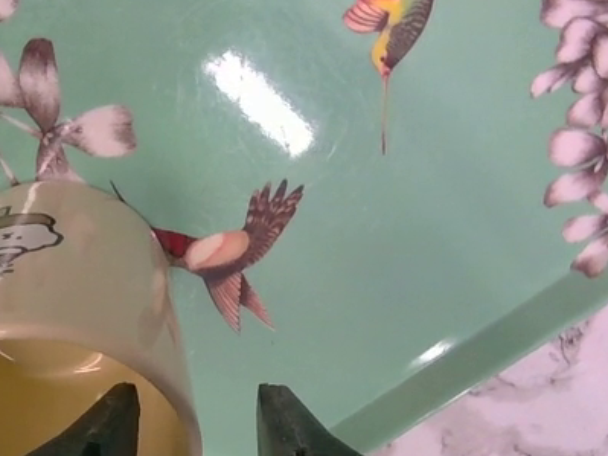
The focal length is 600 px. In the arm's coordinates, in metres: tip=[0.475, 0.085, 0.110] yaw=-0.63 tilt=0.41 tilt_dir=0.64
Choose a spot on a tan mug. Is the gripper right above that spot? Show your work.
Tan mug: at (44, 308)
Spot straight below the gripper: (176, 277)
Error right in the picture ≈ -0.033 m
Error up in the picture ≈ 0.025 m, ignoring height (the point only appears below the landing spot because of the viewpoint)
Picture right, in the arm's axes = (cos(yaw), sin(yaw)) = (cos(-0.63), sin(-0.63)) = (0.808, -0.589)
Picture up, in the arm's axes = (-sin(yaw), cos(yaw)) = (0.589, 0.808)
Move = error right × picture right + error up × picture up = -0.033 × (0.808, -0.589) + 0.025 × (0.589, 0.808) = (-0.012, 0.040) m
Goal = tip + move = (0.475, 0.085) + (-0.012, 0.040) = (0.463, 0.125) m
Length of the move = √((-0.012)² + 0.040²) = 0.042 m
Lined up (within 0.02 m)? 0.042 ≥ 0.02, so no
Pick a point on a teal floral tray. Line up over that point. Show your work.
Teal floral tray: at (372, 255)
Spot straight below the gripper: (176, 277)
Error right in the picture ≈ 0.077 m
Error up in the picture ≈ -0.002 m
Picture right, in the arm's axes = (cos(yaw), sin(yaw)) = (cos(-0.63), sin(-0.63)) = (0.808, -0.589)
Picture up, in the arm's axes = (-sin(yaw), cos(yaw)) = (0.589, 0.808)
Move = error right × picture right + error up × picture up = 0.077 × (0.808, -0.589) + (-0.002) × (0.589, 0.808) = (0.061, -0.047) m
Goal = tip + move = (0.475, 0.085) + (0.061, -0.047) = (0.536, 0.038) m
Length of the move = √(0.061² + (-0.047)²) = 0.077 m
Lined up before moving (within 0.02 m)? 0.077 ≥ 0.02, so no
